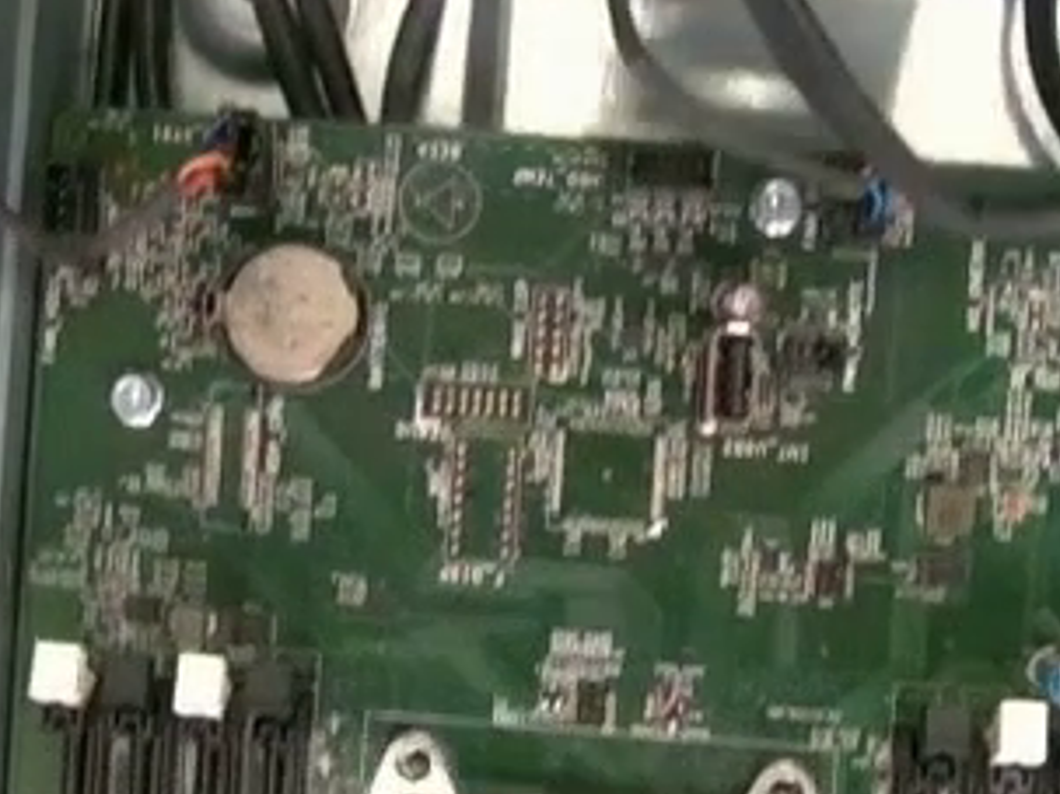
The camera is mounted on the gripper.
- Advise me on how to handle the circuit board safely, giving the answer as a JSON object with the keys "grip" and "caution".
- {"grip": "hold it by its edges", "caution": "disconnect the power and ground yourself against static before touching it"}
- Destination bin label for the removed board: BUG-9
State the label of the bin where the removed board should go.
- The removed board should go in the bin labelled BUG-9.
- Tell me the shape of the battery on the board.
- Round and flat, like a coin.
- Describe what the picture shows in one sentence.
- A close-up view from above shows a green circuit board with small electronic parts, a coin battery and white-and-black slot ends, with dark cables running along the top.
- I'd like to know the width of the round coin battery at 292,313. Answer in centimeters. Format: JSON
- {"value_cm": 2.1}
